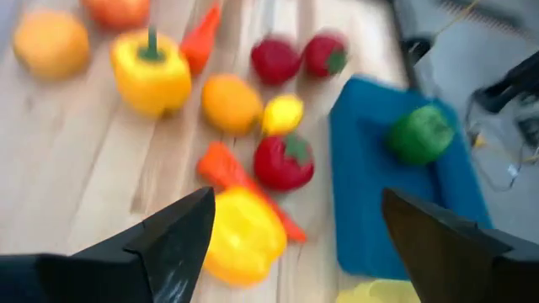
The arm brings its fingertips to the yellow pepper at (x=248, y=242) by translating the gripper 32 mm left, 91 mm down and 89 mm forward.
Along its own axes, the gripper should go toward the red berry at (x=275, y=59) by 9 mm left and 47 mm up.
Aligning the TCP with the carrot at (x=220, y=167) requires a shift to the left.
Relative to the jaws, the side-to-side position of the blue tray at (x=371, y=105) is 137 mm right.
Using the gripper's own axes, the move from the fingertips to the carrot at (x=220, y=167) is 67 mm left, 57 mm down and 166 mm forward.
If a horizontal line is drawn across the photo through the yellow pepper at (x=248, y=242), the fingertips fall above it.
